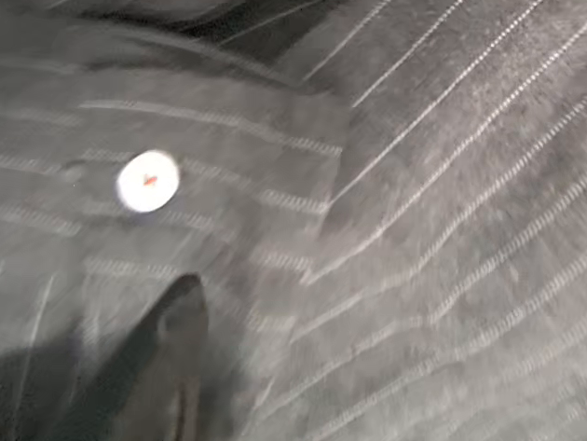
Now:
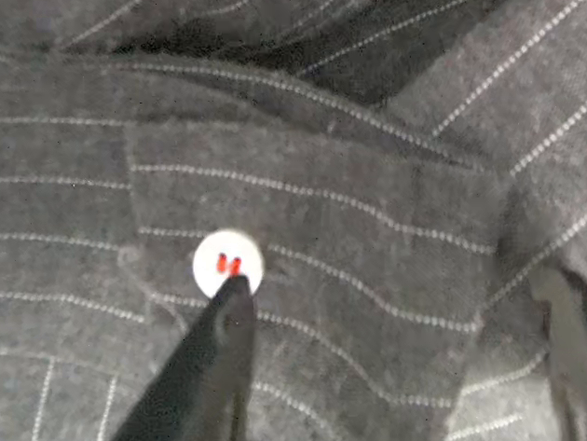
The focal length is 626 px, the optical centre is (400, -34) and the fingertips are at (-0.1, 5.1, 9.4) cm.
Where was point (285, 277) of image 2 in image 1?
[194, 189]
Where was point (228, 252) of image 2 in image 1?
[151, 171]
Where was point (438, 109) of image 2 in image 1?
[308, 63]
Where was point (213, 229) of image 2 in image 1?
[141, 151]
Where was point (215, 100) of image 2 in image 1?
[149, 54]
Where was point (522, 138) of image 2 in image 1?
[364, 79]
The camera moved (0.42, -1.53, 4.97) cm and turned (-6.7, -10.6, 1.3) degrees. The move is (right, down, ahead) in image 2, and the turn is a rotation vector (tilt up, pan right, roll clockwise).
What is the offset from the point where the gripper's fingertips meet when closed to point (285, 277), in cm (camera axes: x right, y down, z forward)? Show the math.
In image 1: (194, 189)
Lens distortion: small
Without the rotation = (194, 189) rotated by (6.7, 10.6, -1.3) degrees = (325, 105)
Shift in y = 105 − 277 = -172 px
Pixels from centre = 105 − (-34) = 139 px
Depth = (focal length × move down − pixels from centre × move ahead) / shift = (626 × (-1.53) − 139 × 4.97) / (-172) = (-957.78 − 690.83) / (-172) = -1648.61 / (-172) = 9.6 cm
Right of the camera ≈ -1.8 cm
Down from the camera ≈ 4.5 cm
From the fingertips = (right, down, depth) − fingertips = (-1.8, 4.5, 9.6) − (-0.1, 5.1, 9.4) = (-1.7, -0.6, 0.2) cm
Between the fingers? yes
